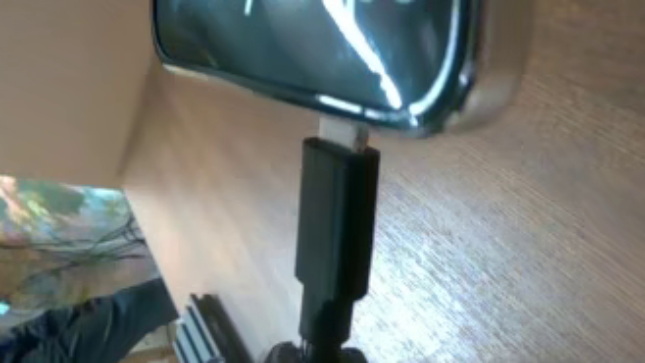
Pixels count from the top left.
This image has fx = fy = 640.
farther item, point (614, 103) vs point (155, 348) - point (155, 348)
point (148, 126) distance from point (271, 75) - 785 millimeters
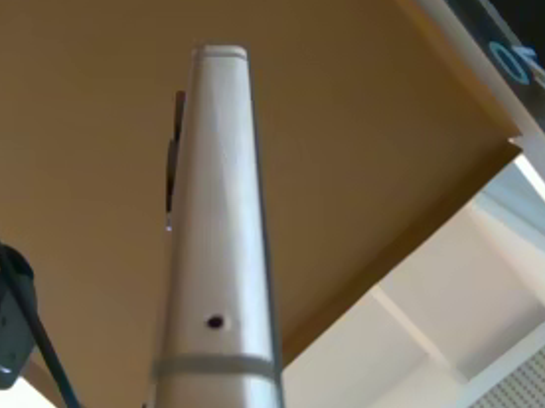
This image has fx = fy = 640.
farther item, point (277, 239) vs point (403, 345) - point (403, 345)
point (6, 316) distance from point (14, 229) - 660 millimeters
